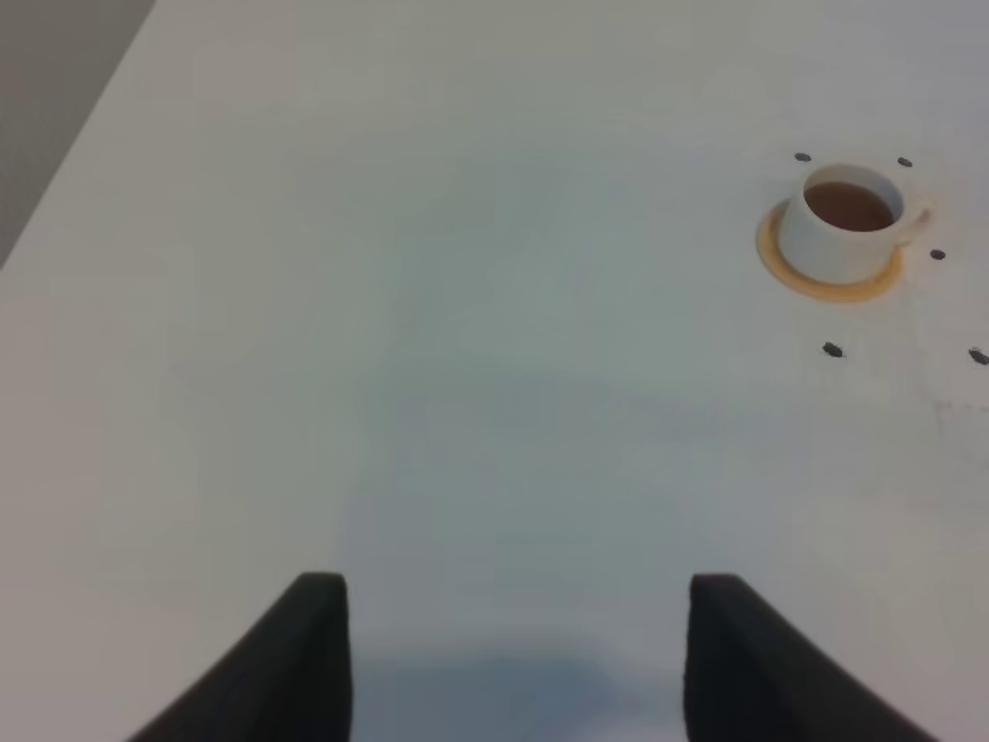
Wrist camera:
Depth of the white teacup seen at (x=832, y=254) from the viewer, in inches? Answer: 17.0 in
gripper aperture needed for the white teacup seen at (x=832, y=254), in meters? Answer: 0.052 m
